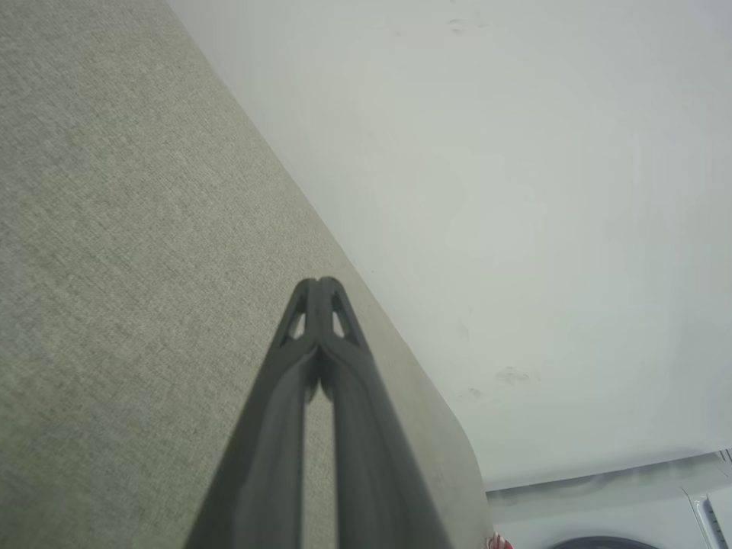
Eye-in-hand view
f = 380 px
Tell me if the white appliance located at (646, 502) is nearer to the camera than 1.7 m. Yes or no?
yes
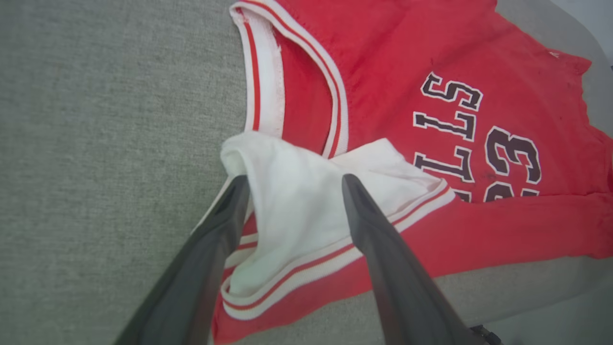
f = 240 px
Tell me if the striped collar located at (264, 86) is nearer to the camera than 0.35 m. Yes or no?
yes
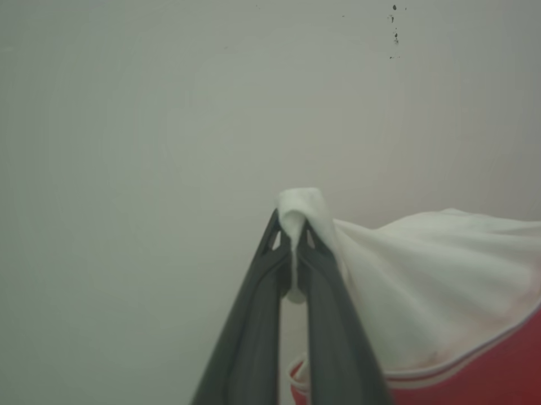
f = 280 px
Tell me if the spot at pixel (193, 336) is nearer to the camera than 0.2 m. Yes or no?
no
